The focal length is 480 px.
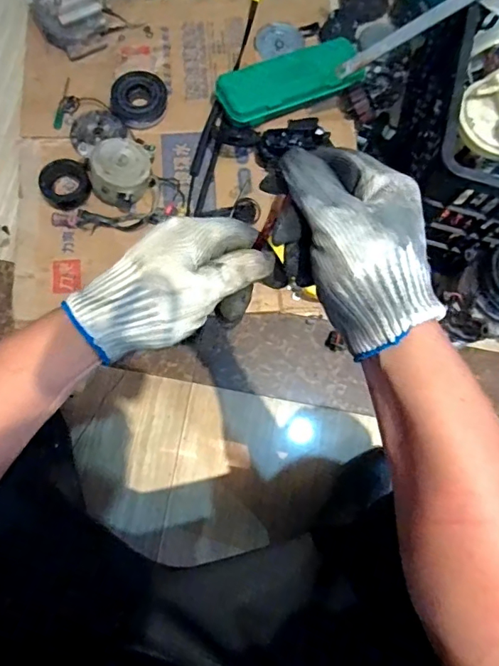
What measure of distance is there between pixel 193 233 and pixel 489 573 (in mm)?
256

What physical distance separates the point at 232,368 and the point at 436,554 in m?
0.555

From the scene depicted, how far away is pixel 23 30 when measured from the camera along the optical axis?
0.973m

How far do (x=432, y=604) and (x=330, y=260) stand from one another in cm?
20.5

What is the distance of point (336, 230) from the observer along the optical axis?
27.4 centimetres

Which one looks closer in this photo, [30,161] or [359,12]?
[30,161]

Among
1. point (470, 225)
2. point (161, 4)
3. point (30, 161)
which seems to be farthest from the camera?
point (161, 4)

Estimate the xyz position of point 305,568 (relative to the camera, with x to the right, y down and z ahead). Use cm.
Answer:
(4.9, 21.0, 44.4)

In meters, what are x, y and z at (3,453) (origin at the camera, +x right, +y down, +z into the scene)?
(-0.158, 0.077, 0.301)

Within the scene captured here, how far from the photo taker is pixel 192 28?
988 mm

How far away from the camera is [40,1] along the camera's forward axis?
84.9cm

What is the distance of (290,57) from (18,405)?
87.7cm

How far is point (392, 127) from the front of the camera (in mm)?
962

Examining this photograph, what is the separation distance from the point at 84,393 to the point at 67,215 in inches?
12.70

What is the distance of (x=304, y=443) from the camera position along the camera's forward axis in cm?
79.9

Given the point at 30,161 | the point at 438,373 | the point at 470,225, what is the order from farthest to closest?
the point at 30,161 > the point at 470,225 > the point at 438,373

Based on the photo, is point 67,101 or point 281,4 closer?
point 67,101

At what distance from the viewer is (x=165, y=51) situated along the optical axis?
3.186ft

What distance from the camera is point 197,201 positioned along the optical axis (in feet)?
2.917

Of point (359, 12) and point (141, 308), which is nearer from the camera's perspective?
point (141, 308)

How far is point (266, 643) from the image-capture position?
404mm

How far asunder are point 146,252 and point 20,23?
100.4 cm

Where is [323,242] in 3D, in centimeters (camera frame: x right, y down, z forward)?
(4.2, -5.2, 27.8)
